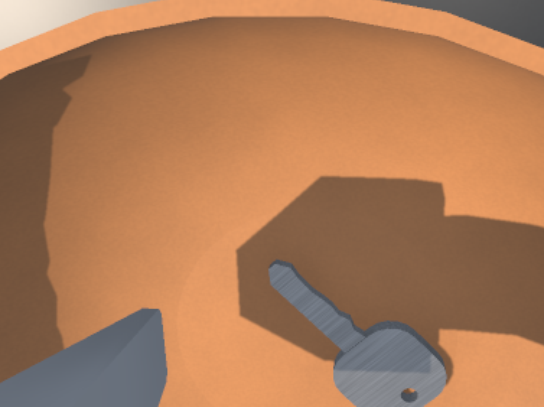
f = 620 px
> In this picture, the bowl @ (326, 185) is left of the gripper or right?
left
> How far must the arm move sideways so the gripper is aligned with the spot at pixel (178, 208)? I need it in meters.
left: 0.042 m
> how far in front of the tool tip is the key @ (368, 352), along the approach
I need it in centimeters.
roughly 1.7 cm
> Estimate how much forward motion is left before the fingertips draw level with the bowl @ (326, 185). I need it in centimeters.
roughly 2.0 cm
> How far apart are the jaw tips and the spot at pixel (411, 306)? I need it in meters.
roughly 0.022 m
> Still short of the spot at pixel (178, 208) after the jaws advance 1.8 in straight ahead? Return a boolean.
false
